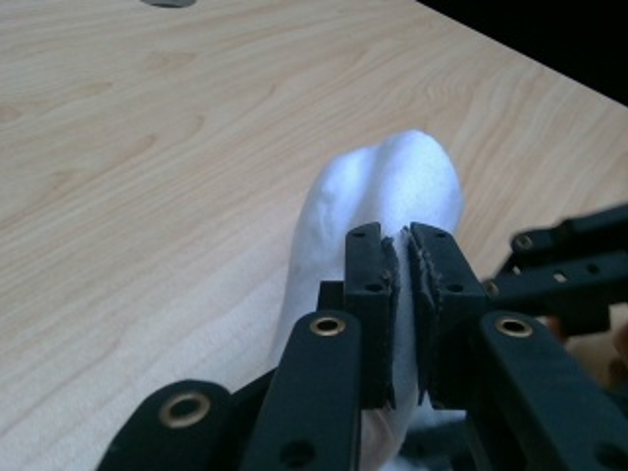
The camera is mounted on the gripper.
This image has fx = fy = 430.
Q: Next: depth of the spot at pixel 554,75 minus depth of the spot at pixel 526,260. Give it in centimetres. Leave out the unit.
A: 26
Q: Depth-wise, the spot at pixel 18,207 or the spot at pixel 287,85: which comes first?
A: spot at pixel 18,207
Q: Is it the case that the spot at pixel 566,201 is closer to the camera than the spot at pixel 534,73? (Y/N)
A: Y
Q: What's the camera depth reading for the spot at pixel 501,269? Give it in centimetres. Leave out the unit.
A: 16
